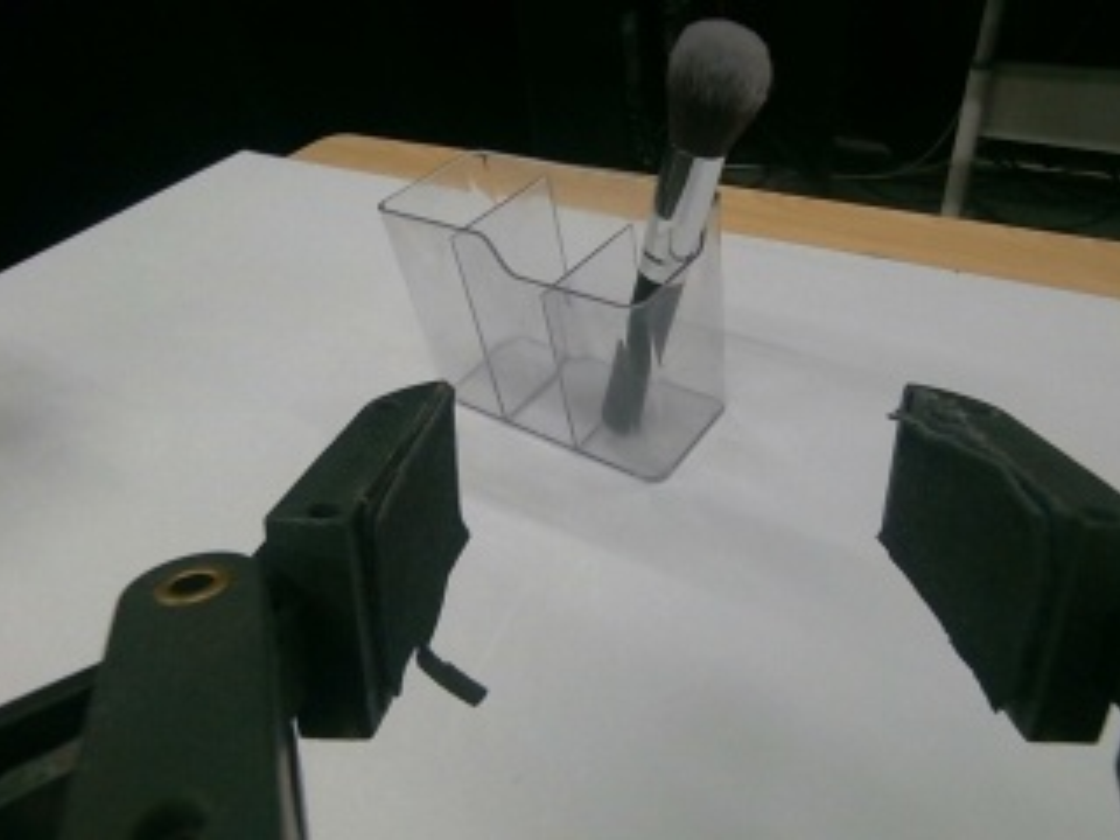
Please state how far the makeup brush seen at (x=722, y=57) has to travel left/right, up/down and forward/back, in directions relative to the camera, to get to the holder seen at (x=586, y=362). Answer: left: 4.2 cm, down: 8.4 cm, forward: 6.3 cm
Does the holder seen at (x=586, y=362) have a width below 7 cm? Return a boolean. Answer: false
